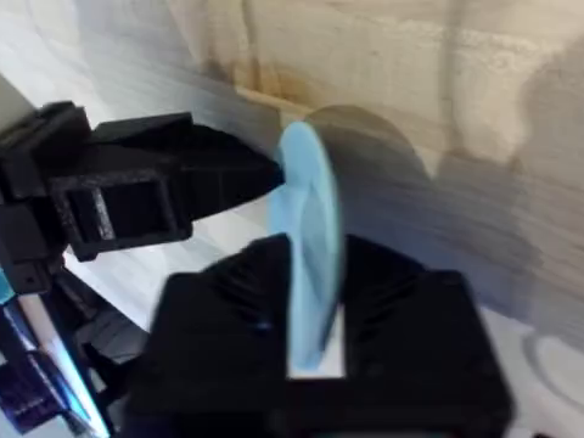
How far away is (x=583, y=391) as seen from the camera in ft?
0.615

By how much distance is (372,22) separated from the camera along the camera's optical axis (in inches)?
6.72

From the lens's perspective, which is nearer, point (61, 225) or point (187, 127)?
point (61, 225)

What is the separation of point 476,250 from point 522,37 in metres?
0.088

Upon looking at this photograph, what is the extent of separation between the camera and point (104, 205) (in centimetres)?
19.3

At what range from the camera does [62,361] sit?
1.520 m

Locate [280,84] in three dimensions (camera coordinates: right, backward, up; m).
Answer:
(-0.006, -0.218, 0.066)

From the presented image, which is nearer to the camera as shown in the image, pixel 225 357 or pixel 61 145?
pixel 225 357

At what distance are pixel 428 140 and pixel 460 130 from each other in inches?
0.57

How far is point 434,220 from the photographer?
0.643 feet

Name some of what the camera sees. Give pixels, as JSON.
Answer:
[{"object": "blue plate", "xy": [308, 248]}]

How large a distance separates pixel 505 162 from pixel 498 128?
13 mm

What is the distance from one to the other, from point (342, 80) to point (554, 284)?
12.1 centimetres

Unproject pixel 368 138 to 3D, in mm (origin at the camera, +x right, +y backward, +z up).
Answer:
(34, -199, 37)

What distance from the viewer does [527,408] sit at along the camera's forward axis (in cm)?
21.3

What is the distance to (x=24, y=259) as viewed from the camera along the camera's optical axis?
19.1cm

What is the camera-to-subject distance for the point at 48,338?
149.4cm

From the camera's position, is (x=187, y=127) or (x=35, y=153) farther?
(x=187, y=127)
